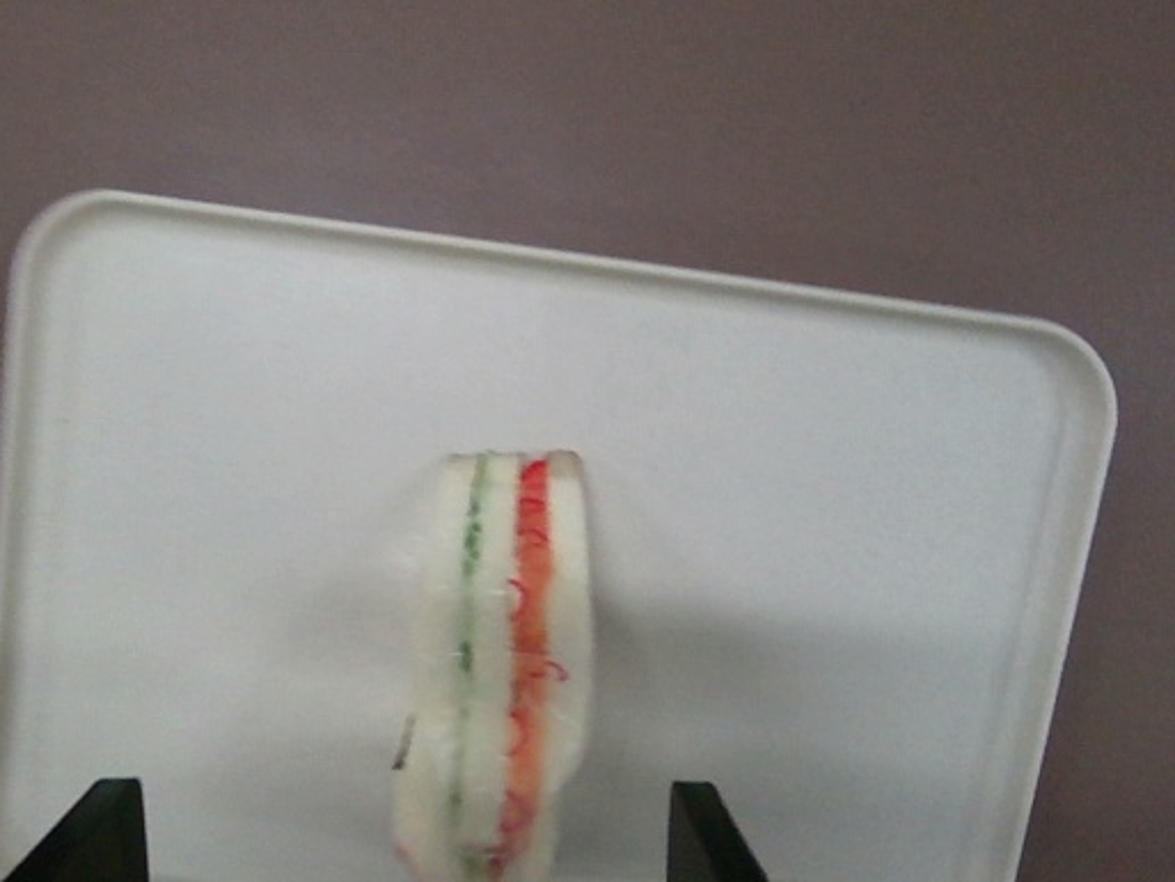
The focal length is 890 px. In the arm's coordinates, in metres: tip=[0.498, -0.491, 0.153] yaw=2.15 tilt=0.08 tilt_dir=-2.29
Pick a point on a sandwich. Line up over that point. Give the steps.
Sandwich: at (500, 681)
Going straight down, the gripper lands at: (446, 652)
Error right in the picture ≈ 0.017 m
Error up in the picture ≈ -0.009 m
Picture right, in the arm's axes = (cos(yaw), sin(yaw)) = (cos(2.15), sin(2.15)) = (-0.547, 0.837)
Picture up, in the arm's axes = (-sin(yaw), cos(yaw)) = (-0.837, -0.547)
Move = error right × picture right + error up × picture up = 0.017 × (-0.547, 0.837) + (-0.009) × (-0.837, -0.547) = (-0.002, 0.019) m
New position = tip + move = (0.498, -0.491) + (-0.002, 0.019) = (0.496, -0.472) m
Distance to move = √((-0.002)² + 0.019²) = 0.019 m
Already lined up (within 0.02 m)? 0.019 < 0.02, so yes
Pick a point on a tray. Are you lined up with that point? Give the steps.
Tray: at (200, 452)
Going straight down, the gripper lands at: (446, 652)
Error right in the picture ≈ -0.087 m
Error up in the picture ≈ 0.061 m
Picture right, in the arm's axes = (cos(yaw), sin(yaw)) = (cos(2.15), sin(2.15)) = (-0.547, 0.837)
Picture up, in the arm's axes = (-sin(yaw), cos(yaw)) = (-0.837, -0.547)
Move = error right × picture right + error up × picture up = -0.087 × (-0.547, 0.837) + 0.061 × (-0.837, -0.547) = (-0.003, -0.106) m
New position = tip + move = (0.498, -0.491) + (-0.003, -0.106) = (0.495, -0.597) m
Distance to move = √((-0.003)² + (-0.106)²) = 0.106 m
Lined up (within 0.02 m)? 0.106 ≥ 0.02, so no
